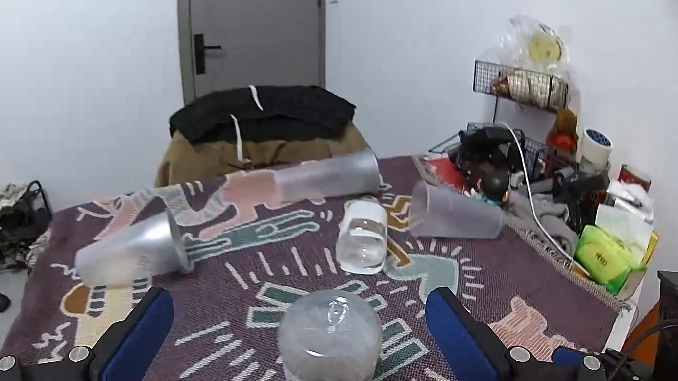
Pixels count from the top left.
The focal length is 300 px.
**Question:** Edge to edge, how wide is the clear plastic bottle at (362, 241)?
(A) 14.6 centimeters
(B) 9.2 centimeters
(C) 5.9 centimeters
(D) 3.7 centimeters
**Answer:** C

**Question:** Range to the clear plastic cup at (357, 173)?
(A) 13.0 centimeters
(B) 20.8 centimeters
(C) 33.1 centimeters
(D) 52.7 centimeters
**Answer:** D

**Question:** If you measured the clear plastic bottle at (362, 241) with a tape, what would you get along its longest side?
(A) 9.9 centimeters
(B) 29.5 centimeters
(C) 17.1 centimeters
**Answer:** A

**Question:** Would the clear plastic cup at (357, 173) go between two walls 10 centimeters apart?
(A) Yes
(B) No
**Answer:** A

